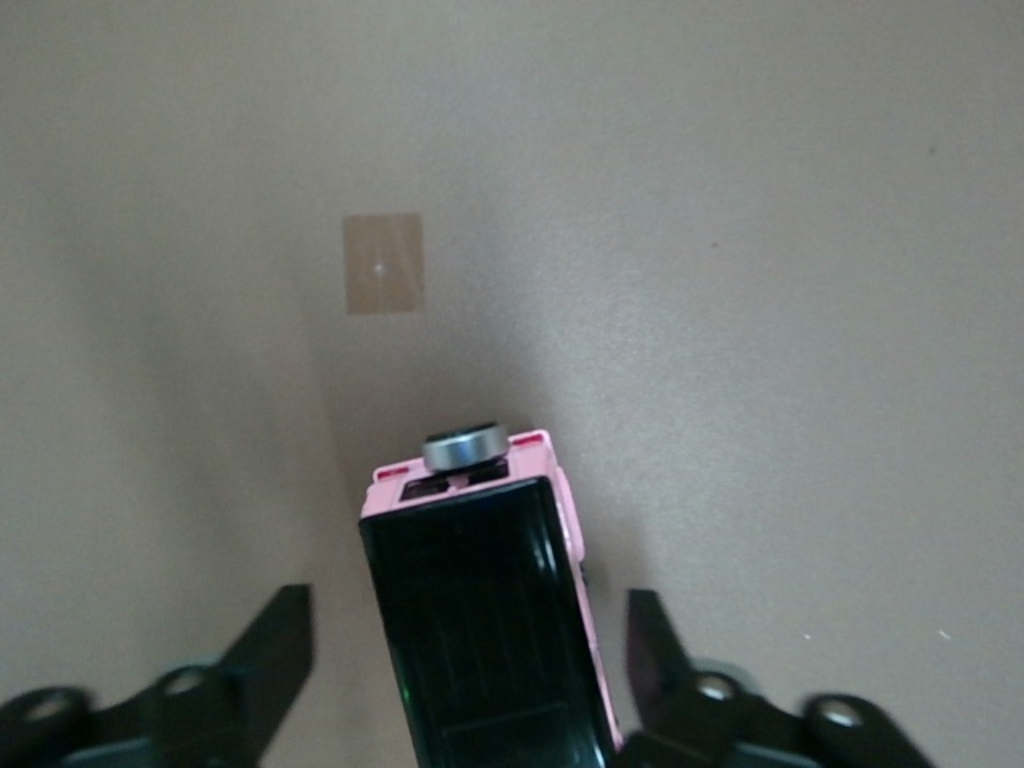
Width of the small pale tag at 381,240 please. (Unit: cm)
2.3 cm
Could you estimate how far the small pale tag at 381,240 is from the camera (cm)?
18.3 cm
